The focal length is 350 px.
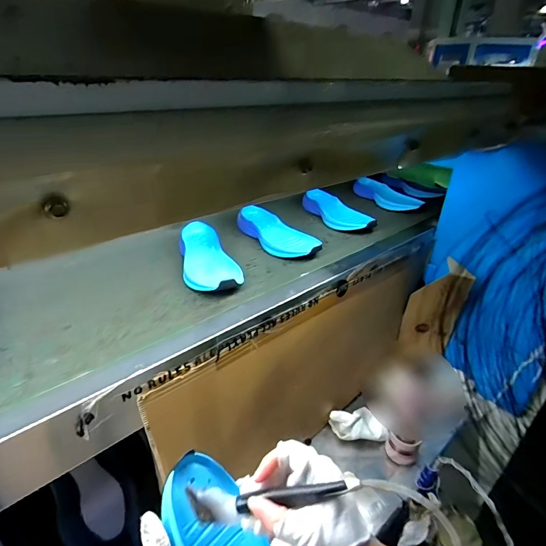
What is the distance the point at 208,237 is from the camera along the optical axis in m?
0.719

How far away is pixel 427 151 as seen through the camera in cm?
75.3

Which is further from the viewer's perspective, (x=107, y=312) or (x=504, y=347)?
(x=504, y=347)

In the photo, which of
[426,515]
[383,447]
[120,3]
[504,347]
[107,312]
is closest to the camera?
[120,3]

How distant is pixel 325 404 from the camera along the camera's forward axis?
840 mm

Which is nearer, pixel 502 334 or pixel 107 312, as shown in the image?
pixel 107 312

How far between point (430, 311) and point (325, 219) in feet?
1.268

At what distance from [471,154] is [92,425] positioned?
0.803m

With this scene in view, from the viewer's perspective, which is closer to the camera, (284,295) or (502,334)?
(284,295)

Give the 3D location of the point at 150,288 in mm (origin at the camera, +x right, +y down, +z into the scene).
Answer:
(-215, 27, 618)

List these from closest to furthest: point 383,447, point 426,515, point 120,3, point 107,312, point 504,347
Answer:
point 120,3 < point 107,312 < point 426,515 < point 383,447 < point 504,347

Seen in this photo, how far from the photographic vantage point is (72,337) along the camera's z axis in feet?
1.608

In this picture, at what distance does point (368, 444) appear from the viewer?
32.39 inches

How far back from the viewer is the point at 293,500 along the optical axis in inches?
12.00

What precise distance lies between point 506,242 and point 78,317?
820 millimetres

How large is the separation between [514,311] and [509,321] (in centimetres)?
4.1

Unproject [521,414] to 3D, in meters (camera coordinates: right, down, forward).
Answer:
(0.662, 0.378, 0.939)

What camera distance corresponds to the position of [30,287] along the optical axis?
1.959 ft

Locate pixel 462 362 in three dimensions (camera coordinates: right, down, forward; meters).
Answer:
(0.549, 0.261, 1.022)

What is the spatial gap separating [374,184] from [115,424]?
0.946 metres

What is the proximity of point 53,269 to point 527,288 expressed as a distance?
0.960 m

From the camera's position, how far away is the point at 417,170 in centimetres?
94.9

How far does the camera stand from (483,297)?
0.880 metres
